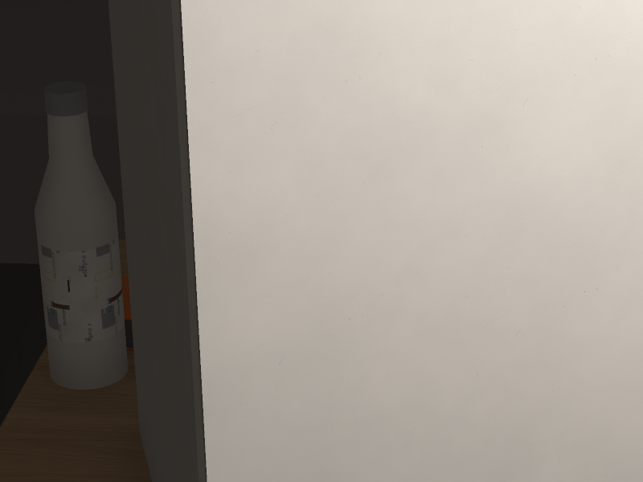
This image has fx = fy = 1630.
Looking through the camera, the spot at pixel 441,348 is about eight hundred twenty-two millimetres away.
The distance from the camera to the spot at pixel 299,386 is eight hundred twelve millimetres.
The spot at pixel 299,386 lies at a distance from the bottle at 79,251 of about four hundred twenty millimetres.
